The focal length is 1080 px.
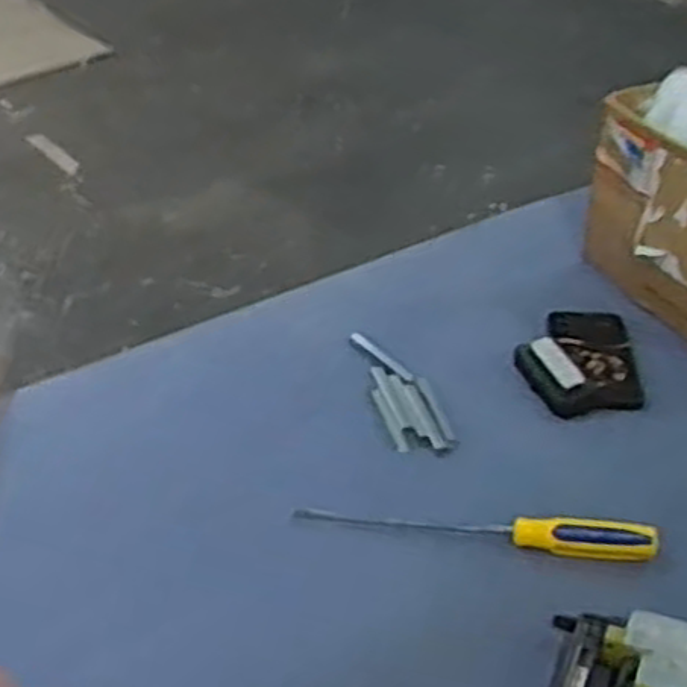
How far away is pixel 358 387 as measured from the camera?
1020 mm

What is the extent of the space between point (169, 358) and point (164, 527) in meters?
0.195

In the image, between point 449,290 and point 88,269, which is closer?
point 449,290

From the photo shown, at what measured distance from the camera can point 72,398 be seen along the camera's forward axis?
99.9 cm

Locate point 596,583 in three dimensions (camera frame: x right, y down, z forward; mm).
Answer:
(190, 180, 799)

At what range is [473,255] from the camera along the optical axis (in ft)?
4.135

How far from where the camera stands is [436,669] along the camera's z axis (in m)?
0.750

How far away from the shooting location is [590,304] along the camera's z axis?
1.171 metres

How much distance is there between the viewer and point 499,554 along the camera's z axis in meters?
0.841

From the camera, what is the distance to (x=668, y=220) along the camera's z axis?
109.2cm

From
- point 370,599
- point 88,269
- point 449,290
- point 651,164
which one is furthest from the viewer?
point 88,269

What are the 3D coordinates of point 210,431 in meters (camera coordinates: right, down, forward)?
(-0.120, 0.079, 0.974)

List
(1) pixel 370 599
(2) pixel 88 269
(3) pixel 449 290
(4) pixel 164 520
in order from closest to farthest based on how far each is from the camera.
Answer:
1. (1) pixel 370 599
2. (4) pixel 164 520
3. (3) pixel 449 290
4. (2) pixel 88 269

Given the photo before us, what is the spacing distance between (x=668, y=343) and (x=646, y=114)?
240mm

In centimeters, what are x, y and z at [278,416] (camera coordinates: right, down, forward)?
(-5.9, 6.6, 98.1)

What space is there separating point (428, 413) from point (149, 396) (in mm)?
257

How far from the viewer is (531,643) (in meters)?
0.754

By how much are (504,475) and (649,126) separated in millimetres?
406

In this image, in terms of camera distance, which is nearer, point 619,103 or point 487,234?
point 619,103

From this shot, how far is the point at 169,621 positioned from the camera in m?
0.825

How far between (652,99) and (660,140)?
7.7cm

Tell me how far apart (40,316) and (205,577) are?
1786 millimetres

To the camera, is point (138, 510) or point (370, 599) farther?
point (138, 510)
